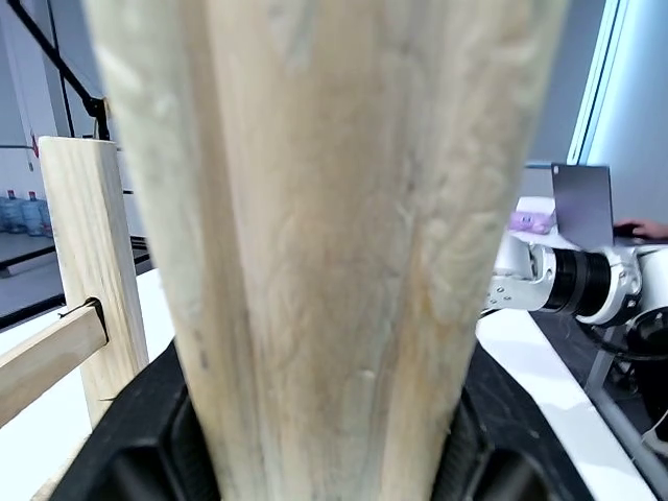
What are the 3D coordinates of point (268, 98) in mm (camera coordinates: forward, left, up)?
(61, 12, 33)

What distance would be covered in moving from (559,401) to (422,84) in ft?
1.211

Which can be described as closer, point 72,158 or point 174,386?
point 174,386

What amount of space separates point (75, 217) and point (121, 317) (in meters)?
0.069

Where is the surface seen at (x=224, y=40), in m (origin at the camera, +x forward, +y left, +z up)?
(0.058, 0.020, 0.043)

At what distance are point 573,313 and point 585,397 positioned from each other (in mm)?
85

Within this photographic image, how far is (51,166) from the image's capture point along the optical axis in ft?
0.608

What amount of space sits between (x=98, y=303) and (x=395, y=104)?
23.0 cm

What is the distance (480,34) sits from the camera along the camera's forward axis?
0.192 ft

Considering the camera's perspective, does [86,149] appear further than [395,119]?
Yes

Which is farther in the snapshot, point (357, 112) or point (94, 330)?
point (94, 330)

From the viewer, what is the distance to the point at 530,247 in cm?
32.6

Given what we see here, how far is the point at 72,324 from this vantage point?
0.648ft

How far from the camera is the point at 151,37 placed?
0.057 m

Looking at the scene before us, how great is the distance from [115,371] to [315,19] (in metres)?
0.254

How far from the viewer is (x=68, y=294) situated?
21.0cm

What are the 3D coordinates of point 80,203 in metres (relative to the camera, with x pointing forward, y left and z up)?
(0.192, 0.153, 0.042)

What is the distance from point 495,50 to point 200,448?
0.094 m

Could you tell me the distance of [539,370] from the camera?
35.2 centimetres

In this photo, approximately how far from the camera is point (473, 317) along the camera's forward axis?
0.200ft

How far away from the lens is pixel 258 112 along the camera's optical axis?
0.202 feet
